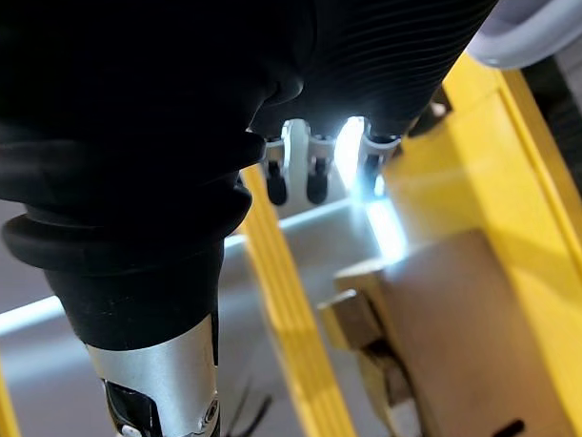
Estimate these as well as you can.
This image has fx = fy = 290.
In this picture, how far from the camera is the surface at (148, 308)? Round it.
About 7 centimeters from the camera.
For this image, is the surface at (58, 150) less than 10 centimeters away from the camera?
Yes
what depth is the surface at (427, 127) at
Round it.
I'd say 68 centimeters.
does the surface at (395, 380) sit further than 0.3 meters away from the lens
Yes
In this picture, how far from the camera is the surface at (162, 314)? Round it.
7 centimeters.
